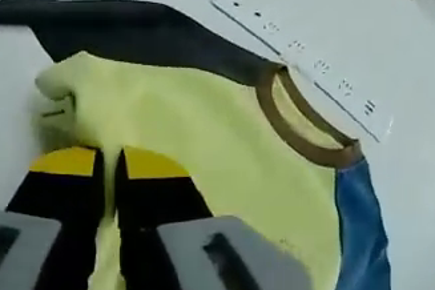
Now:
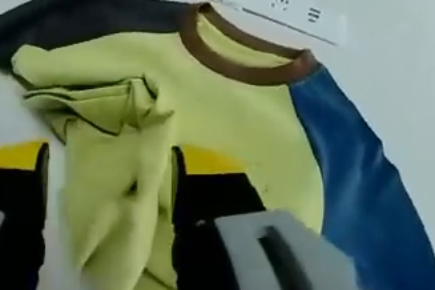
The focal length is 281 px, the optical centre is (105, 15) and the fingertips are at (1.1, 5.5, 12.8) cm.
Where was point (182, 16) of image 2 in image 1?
[262, 73]
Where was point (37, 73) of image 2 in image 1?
[93, 82]
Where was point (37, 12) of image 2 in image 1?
[108, 17]
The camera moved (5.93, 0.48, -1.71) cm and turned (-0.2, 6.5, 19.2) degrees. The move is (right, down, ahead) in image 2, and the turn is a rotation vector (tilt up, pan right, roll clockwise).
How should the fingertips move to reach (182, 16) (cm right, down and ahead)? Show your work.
Match in image 1: (262, 73)
Lens distortion: too large to triangulate
Estimated depth ≈ 28.7 cm
Right of the camera ≈ 8.1 cm
Down from the camera ≈ 0.1 cm
From the fingertips = (right, down, depth) - fingertips = (8.1, 0.1, 28.7) - (1.1, 5.5, 12.8) = (7.0, -5.4, 15.9) cm
Would the fingertips close on that exact spot? no
